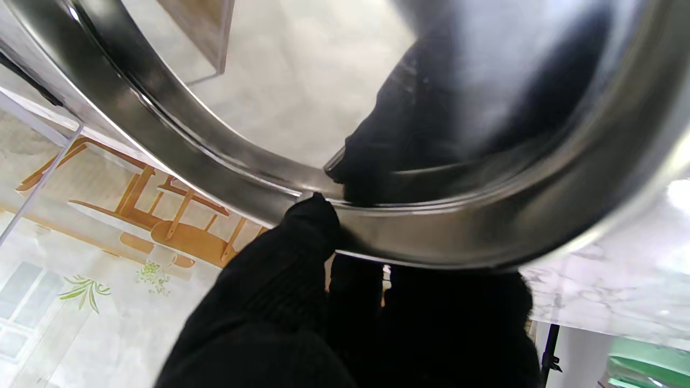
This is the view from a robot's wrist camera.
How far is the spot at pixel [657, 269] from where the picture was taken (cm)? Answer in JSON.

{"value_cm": 13.4}

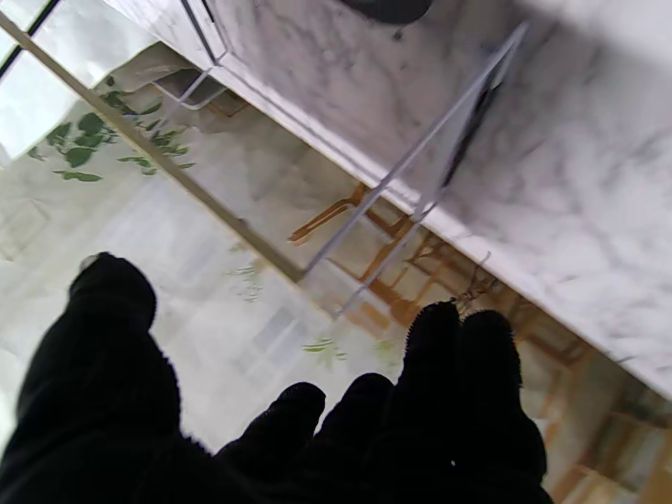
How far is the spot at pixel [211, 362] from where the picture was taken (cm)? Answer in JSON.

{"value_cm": 69.7}

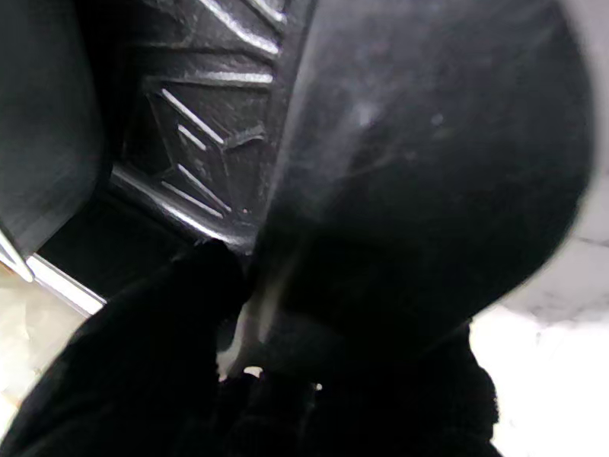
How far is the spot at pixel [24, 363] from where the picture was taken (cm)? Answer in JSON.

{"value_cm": 66.6}

